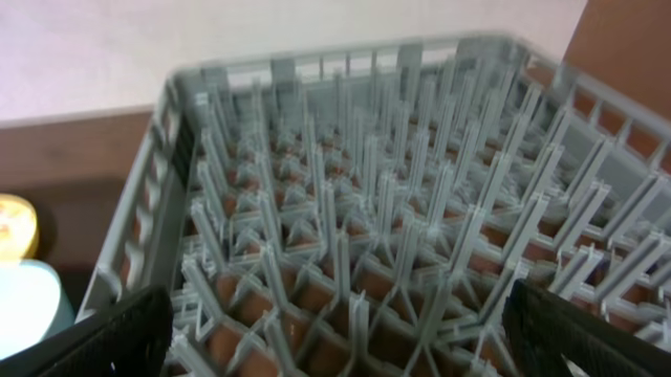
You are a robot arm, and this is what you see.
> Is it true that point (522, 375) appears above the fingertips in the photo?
no
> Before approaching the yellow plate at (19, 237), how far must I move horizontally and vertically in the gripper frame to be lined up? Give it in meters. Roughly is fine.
left by 0.33 meters / down by 0.12 meters
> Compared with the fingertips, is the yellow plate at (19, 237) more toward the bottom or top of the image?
top
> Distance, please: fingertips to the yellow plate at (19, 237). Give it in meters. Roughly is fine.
0.42 meters
